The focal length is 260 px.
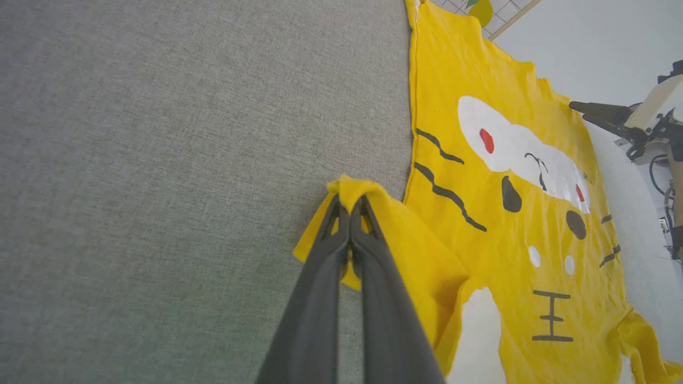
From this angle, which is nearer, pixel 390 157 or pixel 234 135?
pixel 234 135

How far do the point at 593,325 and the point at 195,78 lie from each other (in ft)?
1.283

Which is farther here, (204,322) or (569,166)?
(569,166)

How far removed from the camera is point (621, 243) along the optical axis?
0.331m

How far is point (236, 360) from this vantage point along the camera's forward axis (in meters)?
0.121

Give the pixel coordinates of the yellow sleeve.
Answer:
(405, 239)

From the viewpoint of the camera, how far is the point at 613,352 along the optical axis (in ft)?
0.776

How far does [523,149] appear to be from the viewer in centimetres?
26.0

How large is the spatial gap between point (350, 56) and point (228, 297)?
0.591 feet

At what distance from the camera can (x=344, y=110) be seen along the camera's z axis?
18.0 centimetres

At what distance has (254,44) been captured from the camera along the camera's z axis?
0.543 ft

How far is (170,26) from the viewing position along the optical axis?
147mm

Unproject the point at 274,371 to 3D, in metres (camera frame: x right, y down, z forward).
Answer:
(-0.012, 0.036, 0.048)

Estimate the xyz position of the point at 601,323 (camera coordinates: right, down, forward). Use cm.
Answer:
(26.0, 14.1, 24.3)

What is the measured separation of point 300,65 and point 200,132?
0.080 meters

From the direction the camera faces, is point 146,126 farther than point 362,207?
Yes

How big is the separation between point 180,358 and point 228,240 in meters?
0.055

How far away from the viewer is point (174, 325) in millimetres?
114
